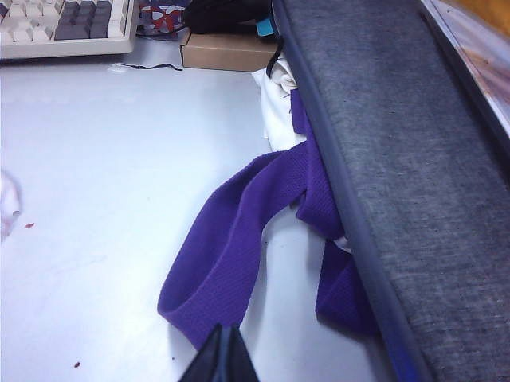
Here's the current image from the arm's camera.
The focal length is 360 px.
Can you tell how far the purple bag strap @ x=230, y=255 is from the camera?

approximately 0.208 m

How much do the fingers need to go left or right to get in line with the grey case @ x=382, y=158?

0.077 m to the right

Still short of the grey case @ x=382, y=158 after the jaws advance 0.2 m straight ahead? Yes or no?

no

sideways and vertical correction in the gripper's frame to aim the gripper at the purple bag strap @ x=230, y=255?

0.010 m to the left and 0.060 m down

